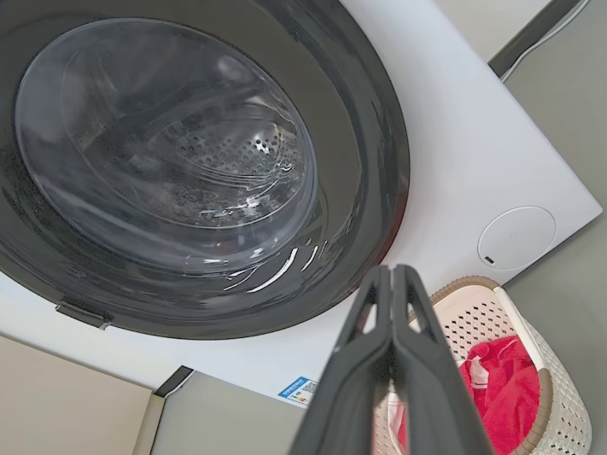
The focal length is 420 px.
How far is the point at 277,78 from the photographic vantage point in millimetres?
437

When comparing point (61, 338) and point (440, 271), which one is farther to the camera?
point (61, 338)

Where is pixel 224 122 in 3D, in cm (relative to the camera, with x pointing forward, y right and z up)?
(52.6, -8.9, 12.2)

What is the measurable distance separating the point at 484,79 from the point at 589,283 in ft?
0.996

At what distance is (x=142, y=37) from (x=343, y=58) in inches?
7.58

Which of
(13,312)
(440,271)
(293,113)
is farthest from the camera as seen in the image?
(13,312)

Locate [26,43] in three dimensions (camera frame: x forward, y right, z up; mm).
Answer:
(430, -243, 164)

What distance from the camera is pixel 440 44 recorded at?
0.421 metres

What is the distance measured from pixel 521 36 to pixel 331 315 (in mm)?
742

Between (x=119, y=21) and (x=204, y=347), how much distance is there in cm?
46.8

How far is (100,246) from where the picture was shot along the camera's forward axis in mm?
605

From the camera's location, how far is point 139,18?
1.405 feet

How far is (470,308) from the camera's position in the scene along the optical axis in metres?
0.545

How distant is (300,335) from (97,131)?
1.269 feet

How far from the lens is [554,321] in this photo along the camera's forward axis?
0.520 meters

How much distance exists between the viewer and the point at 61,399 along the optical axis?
1458 millimetres

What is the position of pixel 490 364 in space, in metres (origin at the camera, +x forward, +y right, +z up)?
(0.527, 0.245, -0.183)

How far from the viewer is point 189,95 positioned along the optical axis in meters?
0.504

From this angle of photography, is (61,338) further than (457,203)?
Yes

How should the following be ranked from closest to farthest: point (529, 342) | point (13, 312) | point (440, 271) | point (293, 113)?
point (529, 342)
point (293, 113)
point (440, 271)
point (13, 312)

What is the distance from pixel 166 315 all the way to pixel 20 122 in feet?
0.936

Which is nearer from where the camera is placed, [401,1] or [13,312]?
[401,1]

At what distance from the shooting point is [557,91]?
0.734m
